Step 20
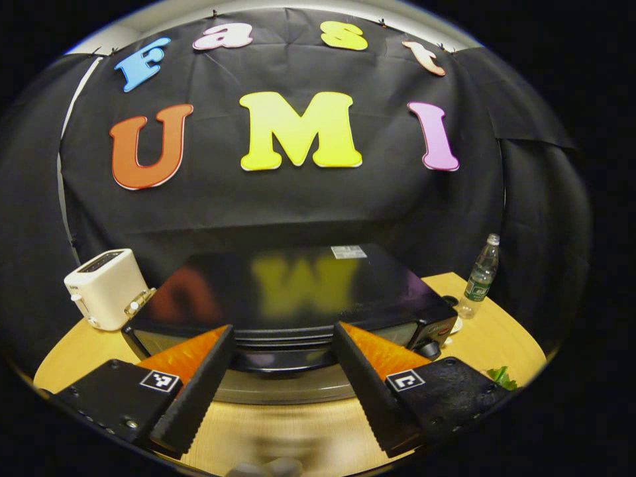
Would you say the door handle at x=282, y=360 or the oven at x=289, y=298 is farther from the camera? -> the oven
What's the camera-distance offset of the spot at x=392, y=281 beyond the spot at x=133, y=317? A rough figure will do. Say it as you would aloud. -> ninety-six millimetres
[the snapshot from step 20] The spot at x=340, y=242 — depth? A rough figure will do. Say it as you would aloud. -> six hundred twenty-eight millimetres
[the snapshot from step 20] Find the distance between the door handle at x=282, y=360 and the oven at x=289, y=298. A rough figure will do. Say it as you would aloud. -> seventy-six millimetres
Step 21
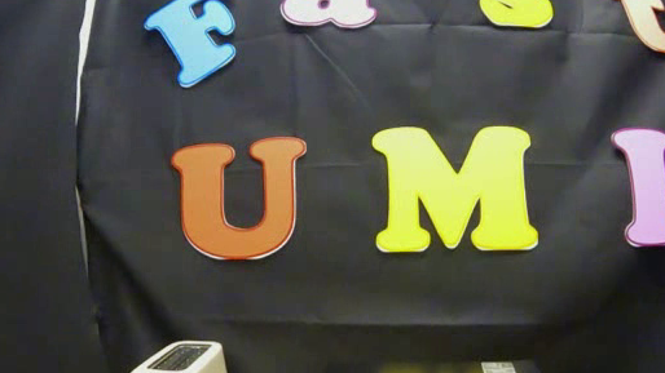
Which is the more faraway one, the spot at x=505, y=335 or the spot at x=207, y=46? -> the spot at x=207, y=46
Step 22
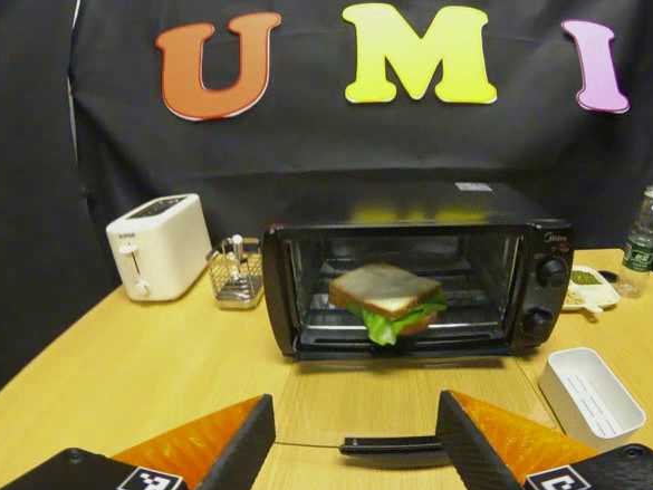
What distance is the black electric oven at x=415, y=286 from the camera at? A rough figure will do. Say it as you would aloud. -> four hundred twenty-three millimetres
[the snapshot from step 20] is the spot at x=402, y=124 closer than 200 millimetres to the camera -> no
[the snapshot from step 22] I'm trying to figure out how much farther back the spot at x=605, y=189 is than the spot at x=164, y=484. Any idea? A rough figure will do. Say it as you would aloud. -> six hundred forty-six millimetres
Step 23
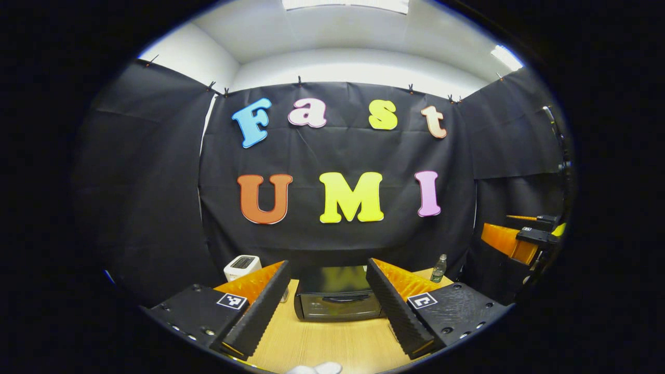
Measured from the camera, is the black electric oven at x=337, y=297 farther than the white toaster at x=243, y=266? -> no
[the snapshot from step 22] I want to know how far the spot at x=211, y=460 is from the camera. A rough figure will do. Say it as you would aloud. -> eighty-nine millimetres
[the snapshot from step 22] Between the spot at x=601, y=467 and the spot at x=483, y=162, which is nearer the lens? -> the spot at x=601, y=467
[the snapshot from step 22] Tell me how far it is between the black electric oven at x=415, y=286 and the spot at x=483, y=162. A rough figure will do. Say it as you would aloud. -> four hundred ninety-five millimetres
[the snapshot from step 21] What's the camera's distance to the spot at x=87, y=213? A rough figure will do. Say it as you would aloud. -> nine hundred two millimetres
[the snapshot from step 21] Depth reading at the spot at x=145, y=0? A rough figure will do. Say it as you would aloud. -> one thousand sixteen millimetres
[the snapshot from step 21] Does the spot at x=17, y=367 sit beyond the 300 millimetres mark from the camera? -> yes
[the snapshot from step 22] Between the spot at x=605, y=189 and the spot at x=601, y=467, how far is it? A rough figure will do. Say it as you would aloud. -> nine hundred fifty-six millimetres
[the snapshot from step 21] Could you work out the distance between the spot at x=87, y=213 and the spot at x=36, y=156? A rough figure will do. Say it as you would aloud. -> two hundred twenty millimetres
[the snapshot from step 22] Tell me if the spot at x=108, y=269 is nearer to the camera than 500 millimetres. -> no
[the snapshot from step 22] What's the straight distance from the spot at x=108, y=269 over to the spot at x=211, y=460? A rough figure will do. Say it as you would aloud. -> nine hundred seventy-six millimetres
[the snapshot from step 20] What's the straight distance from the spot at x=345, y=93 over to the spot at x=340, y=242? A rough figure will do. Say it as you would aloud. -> five hundred fifty-five millimetres
